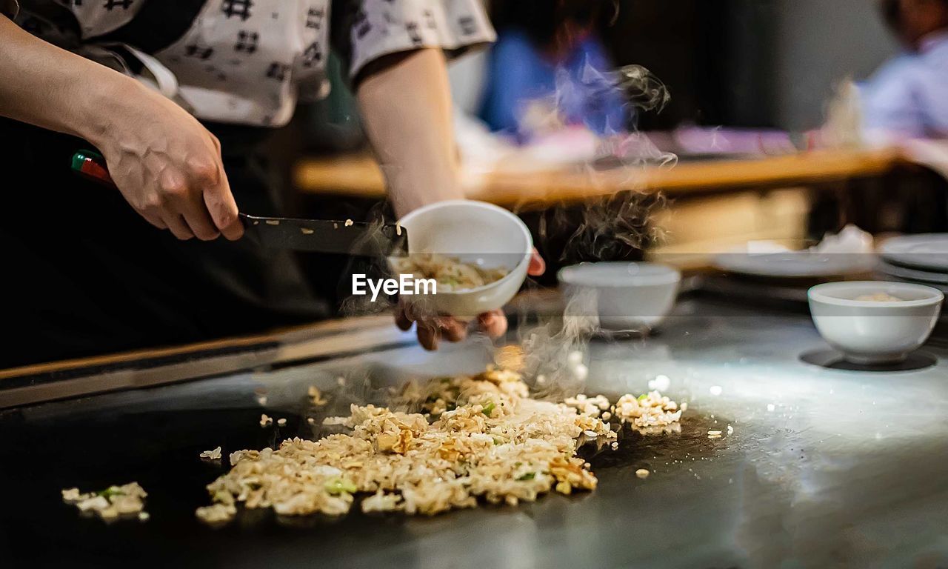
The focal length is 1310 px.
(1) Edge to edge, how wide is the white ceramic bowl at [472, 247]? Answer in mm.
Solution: 112
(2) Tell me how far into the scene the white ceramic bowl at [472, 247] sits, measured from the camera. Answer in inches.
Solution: 45.9
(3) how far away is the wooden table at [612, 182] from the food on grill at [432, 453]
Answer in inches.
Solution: 46.1
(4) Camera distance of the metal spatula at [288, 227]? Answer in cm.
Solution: 104.2
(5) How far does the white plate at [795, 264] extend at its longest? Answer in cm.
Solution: 16.4
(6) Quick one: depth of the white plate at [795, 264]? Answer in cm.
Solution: 134.1
